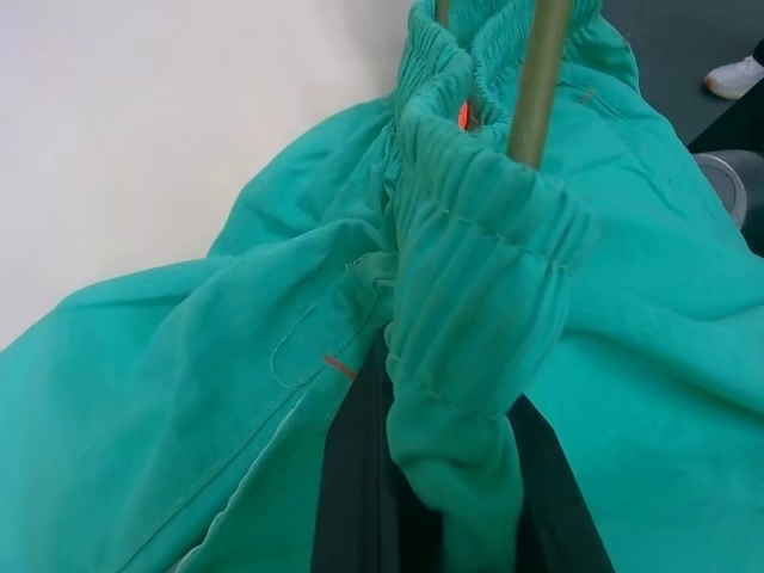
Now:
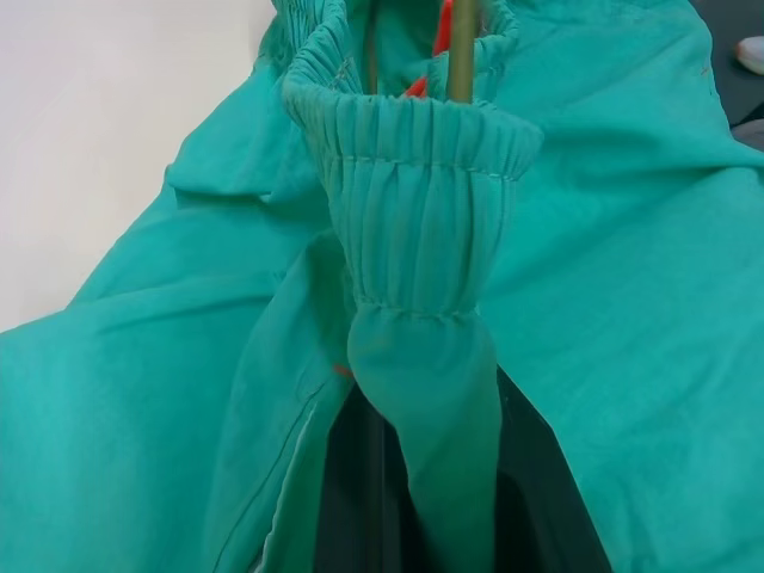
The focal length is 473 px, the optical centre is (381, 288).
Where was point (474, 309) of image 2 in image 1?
moved
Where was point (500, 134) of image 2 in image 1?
moved
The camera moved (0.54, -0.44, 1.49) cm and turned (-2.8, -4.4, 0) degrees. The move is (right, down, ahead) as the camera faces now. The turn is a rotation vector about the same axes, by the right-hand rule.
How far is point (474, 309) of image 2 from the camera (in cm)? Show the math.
Match in image 1: it moved, so can't triangulate
Depth by eye ≈ 6.3 cm
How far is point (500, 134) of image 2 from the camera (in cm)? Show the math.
Match in image 1: it moved, so can't triangulate
Depth by eye ≈ 5.7 cm
